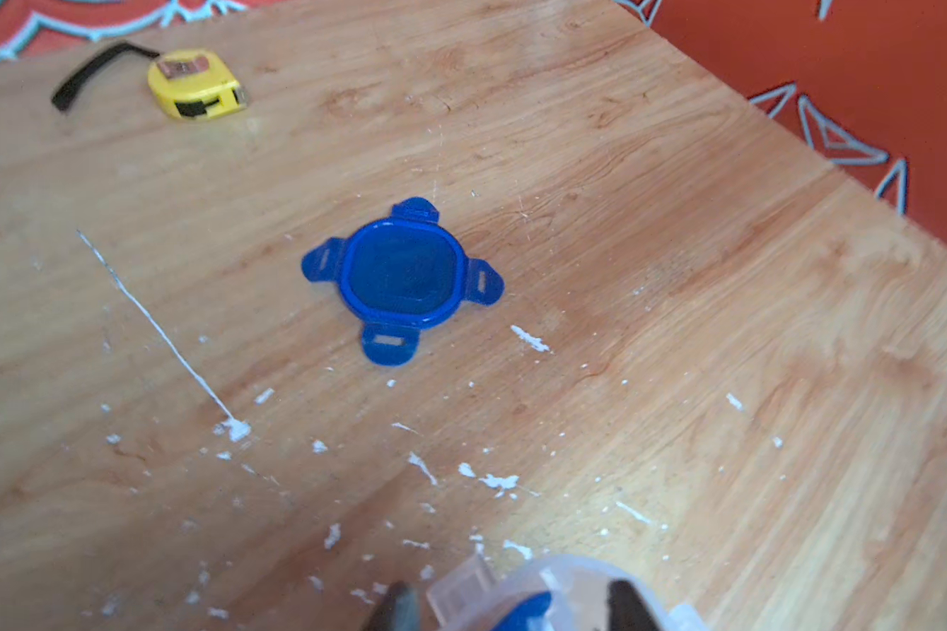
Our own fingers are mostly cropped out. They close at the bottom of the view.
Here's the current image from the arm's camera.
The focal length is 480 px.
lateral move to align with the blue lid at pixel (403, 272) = Left 7 cm.
